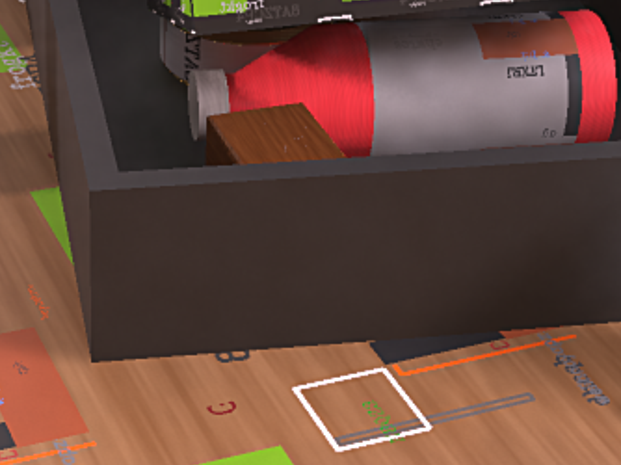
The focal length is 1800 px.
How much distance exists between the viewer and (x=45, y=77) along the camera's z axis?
81.5 centimetres

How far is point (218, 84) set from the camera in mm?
761

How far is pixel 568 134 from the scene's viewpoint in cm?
78.3

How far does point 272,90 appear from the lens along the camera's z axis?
0.759m

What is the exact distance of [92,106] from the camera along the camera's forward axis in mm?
683

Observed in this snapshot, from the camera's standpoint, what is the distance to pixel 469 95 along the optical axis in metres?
0.764
